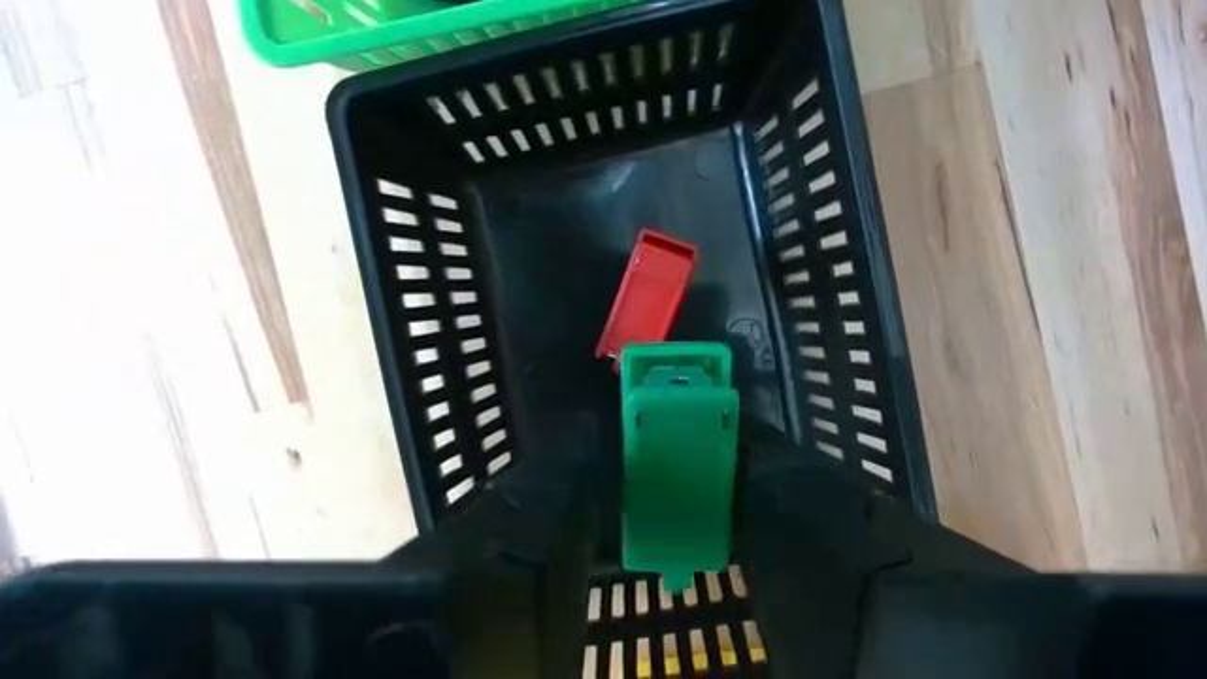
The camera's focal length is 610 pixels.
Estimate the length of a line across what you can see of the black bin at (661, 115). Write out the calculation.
Actual size ≈ 11.3 cm
Edges: (375, 338), (885, 242)
Size in pixels = sqrt((885 - 375)^2 + (338 - 242)^2) = 519 px
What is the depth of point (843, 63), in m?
0.126
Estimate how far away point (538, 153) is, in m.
0.176
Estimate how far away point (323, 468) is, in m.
0.193
